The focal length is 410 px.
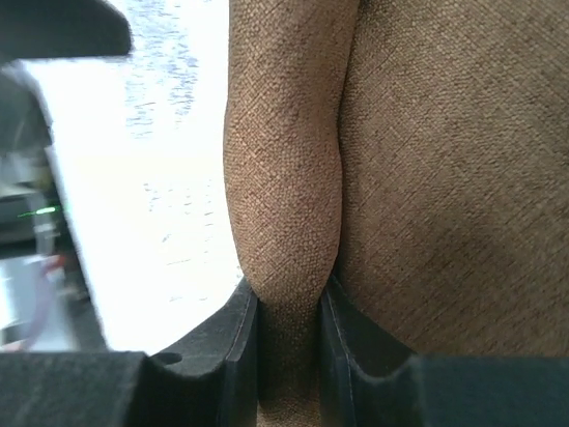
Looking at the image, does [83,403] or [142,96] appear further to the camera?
[142,96]

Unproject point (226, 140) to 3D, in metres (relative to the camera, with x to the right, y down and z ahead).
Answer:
(-0.017, -0.021, 0.119)

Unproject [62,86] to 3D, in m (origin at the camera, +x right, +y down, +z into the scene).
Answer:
(-0.195, -0.112, 0.365)

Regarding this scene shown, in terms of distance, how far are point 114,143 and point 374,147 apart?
22.5cm

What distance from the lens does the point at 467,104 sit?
10.3 centimetres

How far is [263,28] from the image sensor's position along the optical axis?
0.11m

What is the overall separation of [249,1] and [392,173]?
0.06 m

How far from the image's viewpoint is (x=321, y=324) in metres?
0.09

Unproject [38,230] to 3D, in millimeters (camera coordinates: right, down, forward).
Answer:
(-240, 17, 402)

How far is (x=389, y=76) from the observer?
11.7 centimetres

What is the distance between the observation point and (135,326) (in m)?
0.30

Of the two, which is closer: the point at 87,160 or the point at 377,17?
the point at 377,17

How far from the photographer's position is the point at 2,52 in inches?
5.37

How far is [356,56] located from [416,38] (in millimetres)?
19

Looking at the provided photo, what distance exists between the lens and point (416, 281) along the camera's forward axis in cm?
11.8

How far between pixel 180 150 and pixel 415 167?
143mm

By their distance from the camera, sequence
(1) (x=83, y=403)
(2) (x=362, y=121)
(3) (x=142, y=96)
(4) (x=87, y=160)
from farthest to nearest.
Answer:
(4) (x=87, y=160) > (3) (x=142, y=96) > (2) (x=362, y=121) > (1) (x=83, y=403)

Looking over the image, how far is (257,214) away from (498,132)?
65 mm

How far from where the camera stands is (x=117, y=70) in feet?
0.89

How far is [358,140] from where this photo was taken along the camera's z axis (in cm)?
12.5

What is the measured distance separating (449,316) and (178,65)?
17.8cm

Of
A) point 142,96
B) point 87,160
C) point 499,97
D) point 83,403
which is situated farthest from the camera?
point 87,160
